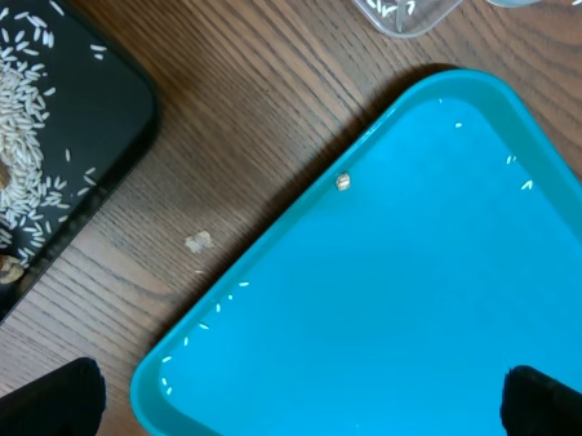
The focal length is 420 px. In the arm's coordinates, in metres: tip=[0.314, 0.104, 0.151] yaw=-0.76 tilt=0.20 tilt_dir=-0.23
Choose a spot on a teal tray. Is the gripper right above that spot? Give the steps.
Teal tray: pixel (441, 275)
Spot straight below the gripper: (256, 196)
Gap right in the image ~ 0.122 m
Gap up in the image ~ -0.057 m
Image right, in the arm's axes = (cos(yaw), sin(yaw)) = (cos(-0.76), sin(-0.76)) = (0.725, -0.689)
Image up, in the arm's axes = (-sin(yaw), cos(yaw)) = (0.689, 0.725)
Move = gap right * image right + gap up * image up = 0.122 * (0.725, -0.689) + (-0.057) * (0.689, 0.725) = (0.049, -0.125) m
Target = tip + move = (0.314, 0.104) + (0.049, -0.125) = (0.363, -0.021) m
Length of the move = sqrt(0.049**2 + (-0.125)**2) = 0.134 m
Lined up (within 0.02 m)? 0.134 >= 0.02, so no
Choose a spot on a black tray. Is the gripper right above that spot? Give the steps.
Black tray: pixel (103, 121)
Spot straight below the gripper: (256, 196)
Gap right in the image ~ -0.077 m
Gap up in the image ~ 0.043 m
Image right, in the arm's axes = (cos(yaw), sin(yaw)) = (cos(-0.76), sin(-0.76)) = (0.725, -0.689)
Image up, in the arm's axes = (-sin(yaw), cos(yaw)) = (0.689, 0.725)
Move = gap right * image right + gap up * image up = -0.077 * (0.725, -0.689) + 0.043 * (0.689, 0.725) = (-0.026, 0.084) m
Target = tip + move = (0.314, 0.104) + (-0.026, 0.084) = (0.288, 0.188) m
Length of the move = sqrt((-0.026)**2 + 0.084**2) = 0.088 m
Lined up (within 0.02 m)? 0.088 >= 0.02, so no
